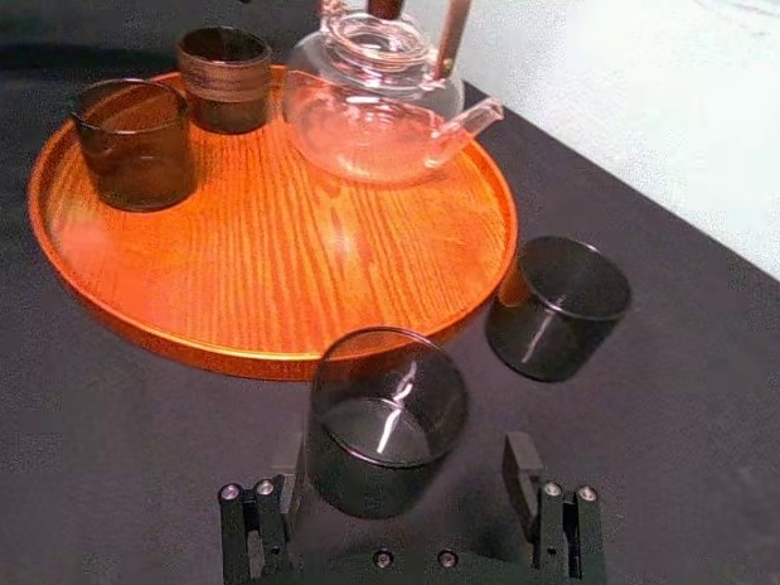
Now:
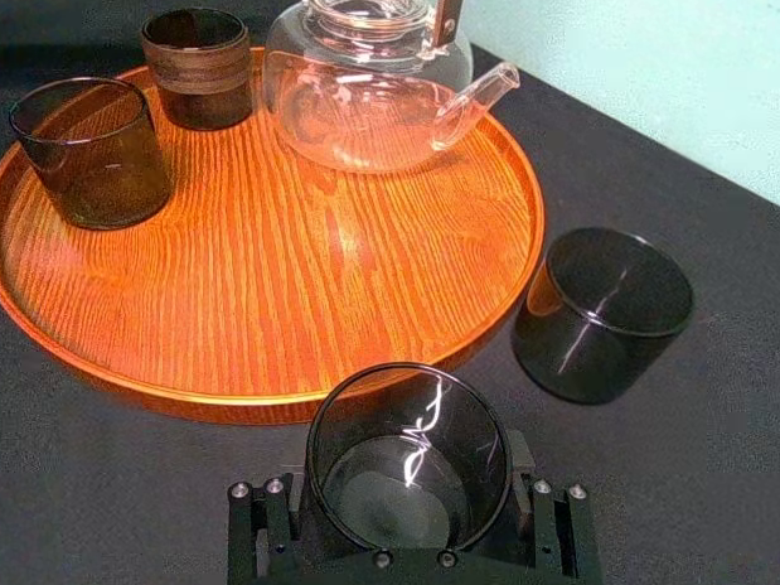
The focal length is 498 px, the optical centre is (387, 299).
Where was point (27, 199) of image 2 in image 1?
[67, 180]
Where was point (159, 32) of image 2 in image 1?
[193, 45]
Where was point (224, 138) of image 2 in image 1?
[242, 141]
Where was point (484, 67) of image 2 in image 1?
[473, 101]
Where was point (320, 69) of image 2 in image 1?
[333, 90]
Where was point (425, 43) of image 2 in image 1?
[426, 76]
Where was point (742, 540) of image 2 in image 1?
[660, 488]
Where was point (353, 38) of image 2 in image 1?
[364, 66]
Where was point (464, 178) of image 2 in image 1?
[450, 193]
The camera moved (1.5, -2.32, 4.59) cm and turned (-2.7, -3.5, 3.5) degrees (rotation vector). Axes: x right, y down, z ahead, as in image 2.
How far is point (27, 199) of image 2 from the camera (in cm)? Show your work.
Same point in image 1: (67, 180)
Lens distortion: small
Without the rotation = (67, 180) rotated by (2.7, 3.5, -3.5) degrees = (98, 178)
Disparity in x = 98 - 27 = 71 px
Pixels from centre = 98 - 387 = -289 px
Depth = (focal length * move right - pixels from centre * move ahead) / disparity = (498 * 1.5 - (-289) * 4.59) / 71 = (747 - (-1326.51)) / 71 = 2073.51 / 71 = 29.2 cm
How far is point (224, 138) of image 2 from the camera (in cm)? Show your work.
Same point in image 1: (242, 141)
Lens distortion: small
Without the rotation = (242, 141) rotated by (2.7, 3.5, -3.5) degrees = (262, 126)
Disparity in x = 262 - 224 = 38 px
Pixels from centre = 262 - 387 = -125 px
Depth = (focal length * move right - pixels from centre * move ahead) / disparity = (498 * 1.5 - (-125) * 4.59) / 38 = (747 - (-573.75)) / 38 = 1320.75 / 38 = 34.8 cm
